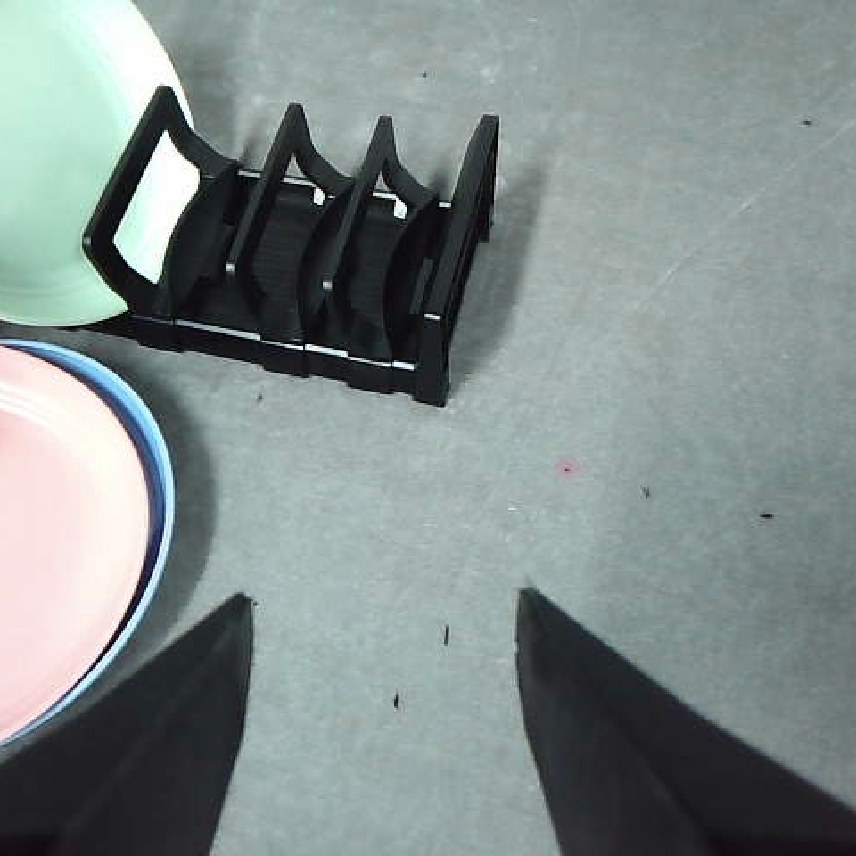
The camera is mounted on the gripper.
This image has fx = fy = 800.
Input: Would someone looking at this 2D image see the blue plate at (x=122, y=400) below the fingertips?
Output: no
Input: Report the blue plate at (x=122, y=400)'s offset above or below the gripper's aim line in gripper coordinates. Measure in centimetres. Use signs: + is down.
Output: 5.6
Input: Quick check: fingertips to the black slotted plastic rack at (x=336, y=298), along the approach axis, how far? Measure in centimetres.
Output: 24.7
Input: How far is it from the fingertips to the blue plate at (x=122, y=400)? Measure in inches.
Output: 11.6
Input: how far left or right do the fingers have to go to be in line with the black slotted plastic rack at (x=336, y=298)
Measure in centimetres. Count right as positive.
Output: -2.0
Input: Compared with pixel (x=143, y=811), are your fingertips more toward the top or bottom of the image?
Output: top
